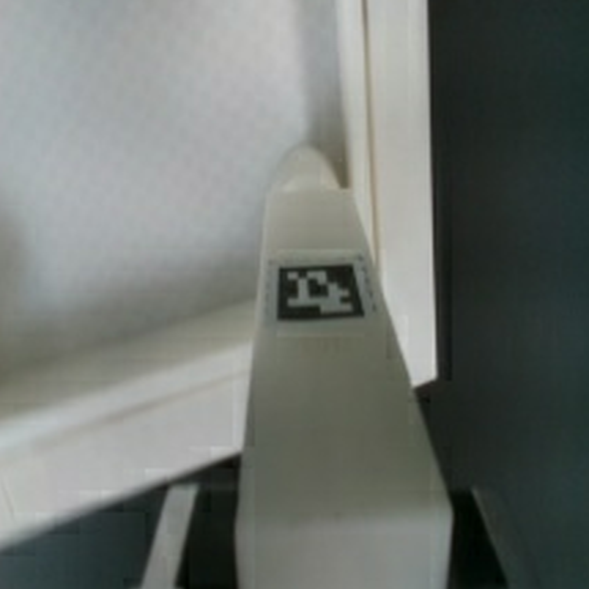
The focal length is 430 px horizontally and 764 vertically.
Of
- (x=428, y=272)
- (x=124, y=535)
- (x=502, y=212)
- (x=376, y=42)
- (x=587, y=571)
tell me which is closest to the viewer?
(x=376, y=42)

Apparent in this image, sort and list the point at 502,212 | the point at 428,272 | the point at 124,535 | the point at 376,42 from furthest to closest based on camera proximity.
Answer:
1. the point at 124,535
2. the point at 502,212
3. the point at 428,272
4. the point at 376,42

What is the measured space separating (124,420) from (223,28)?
0.101 m

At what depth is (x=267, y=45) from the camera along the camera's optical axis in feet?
0.582

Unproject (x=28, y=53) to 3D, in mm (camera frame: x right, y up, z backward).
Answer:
(-106, 54, -175)

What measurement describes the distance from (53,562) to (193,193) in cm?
14.2

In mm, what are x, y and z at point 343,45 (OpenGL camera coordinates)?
(18, 52, -161)

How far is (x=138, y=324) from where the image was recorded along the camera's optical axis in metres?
0.200

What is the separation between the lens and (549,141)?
0.194 m

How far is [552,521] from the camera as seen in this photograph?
245 mm

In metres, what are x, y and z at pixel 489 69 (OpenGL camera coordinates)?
(0.084, 0.055, -0.185)

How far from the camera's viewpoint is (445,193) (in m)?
0.197

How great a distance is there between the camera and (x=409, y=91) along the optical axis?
6.28 inches

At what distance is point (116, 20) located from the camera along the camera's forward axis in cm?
17.3

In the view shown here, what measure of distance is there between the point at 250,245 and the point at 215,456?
55mm

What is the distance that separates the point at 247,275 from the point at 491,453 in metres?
0.142

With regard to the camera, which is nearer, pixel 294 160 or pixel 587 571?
pixel 294 160

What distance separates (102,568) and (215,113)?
15.3 cm

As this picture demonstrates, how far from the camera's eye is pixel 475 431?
0.748ft

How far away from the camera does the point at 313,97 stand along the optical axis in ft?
0.600

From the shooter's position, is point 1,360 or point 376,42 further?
point 1,360

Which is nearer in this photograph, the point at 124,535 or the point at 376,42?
the point at 376,42

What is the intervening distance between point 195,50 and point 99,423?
9.7cm
